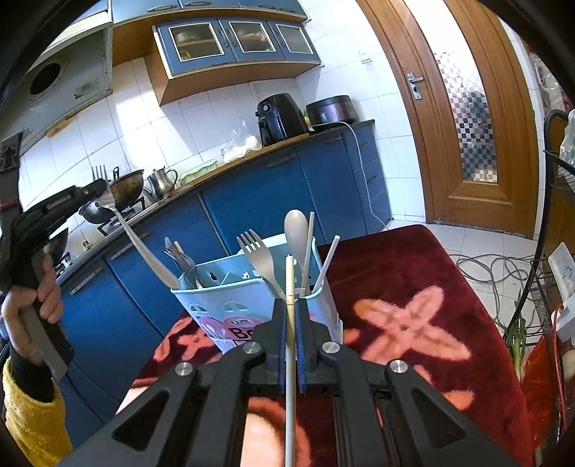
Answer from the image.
Input: Next: pixel (372, 273) or pixel (166, 290), which is closer to the camera?
Output: pixel (372, 273)
Input: Is pixel (452, 275) or pixel (311, 125) the nearer one?
Output: pixel (452, 275)
Input: Straight-line distance, pixel (337, 74) to pixel (372, 273), in mm?
Output: 1536
Input: Looking at this photo, is pixel (337, 74) or pixel (102, 197) farther from where the picture was taken?
Output: pixel (337, 74)
Input: Between pixel (311, 125) and pixel (452, 275), how far is it, in mm?
Output: 1369
